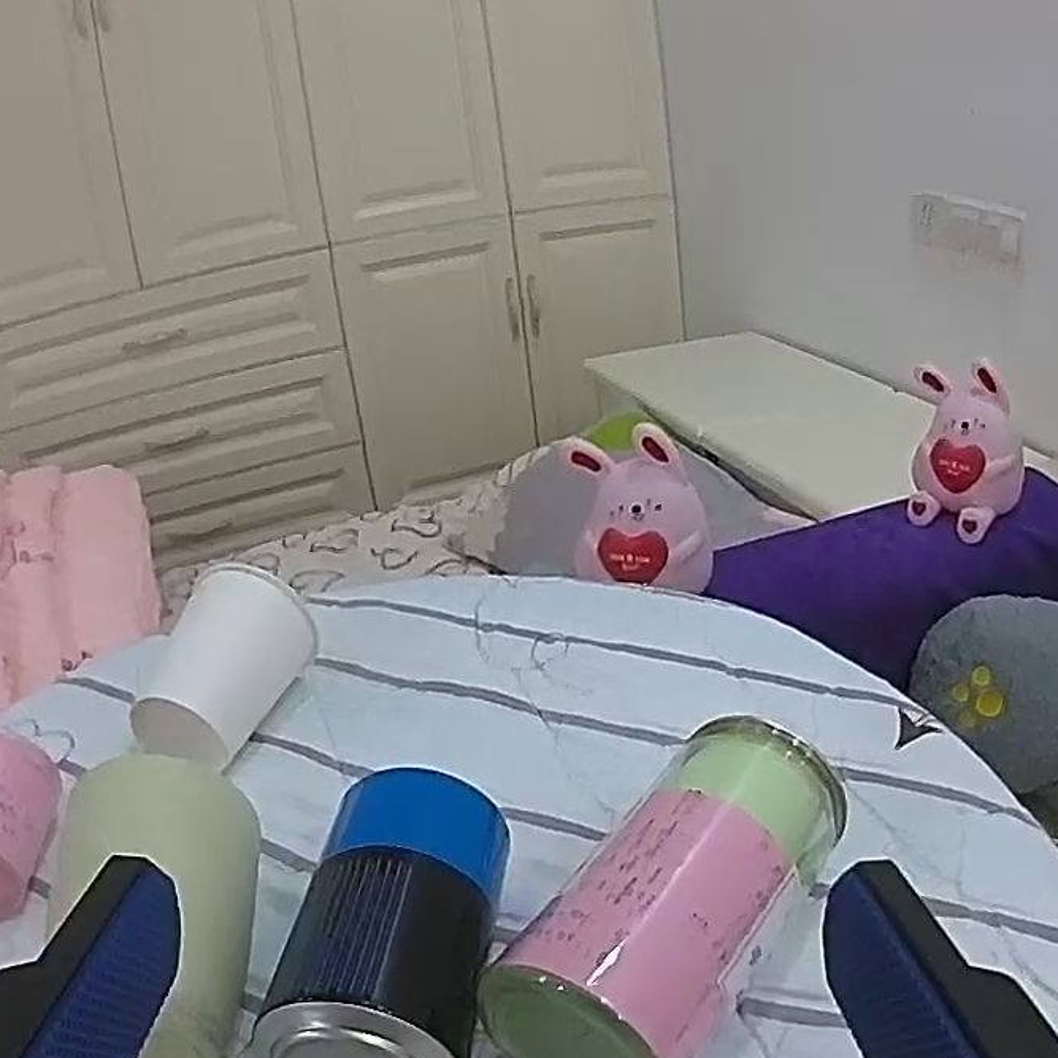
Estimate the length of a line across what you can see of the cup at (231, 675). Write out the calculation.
Actual size ≈ 5.9 cm
Endpoints: (166, 641), (277, 699)
Size in pixels = √((277 − 166)² + (699 − 641)²) = 125 px
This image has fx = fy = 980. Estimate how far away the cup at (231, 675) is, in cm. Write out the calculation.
Distance from the camera = focal length × actual size ÷ size in pixels = 980 × 5.9 ÷ 125 = 46.3 cm
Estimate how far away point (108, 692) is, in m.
0.51
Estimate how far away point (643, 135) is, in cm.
195.9
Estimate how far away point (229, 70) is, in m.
1.66
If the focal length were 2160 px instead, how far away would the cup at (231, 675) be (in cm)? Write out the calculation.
Distance from the camera = focal length × actual size ÷ size in pixels = 2160 × 5.9 ÷ 125 = 102.0 cm
